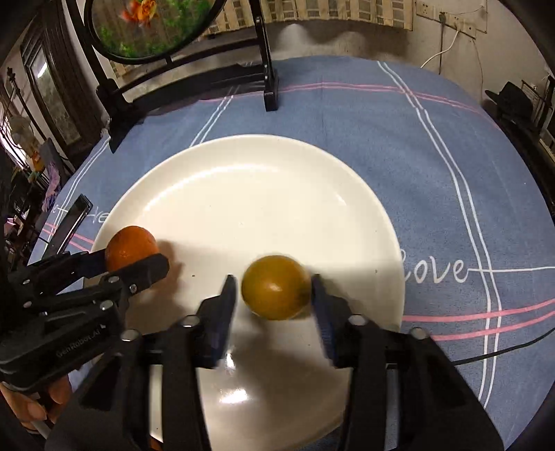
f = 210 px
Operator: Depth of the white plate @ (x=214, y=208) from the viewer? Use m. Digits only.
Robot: 0.182
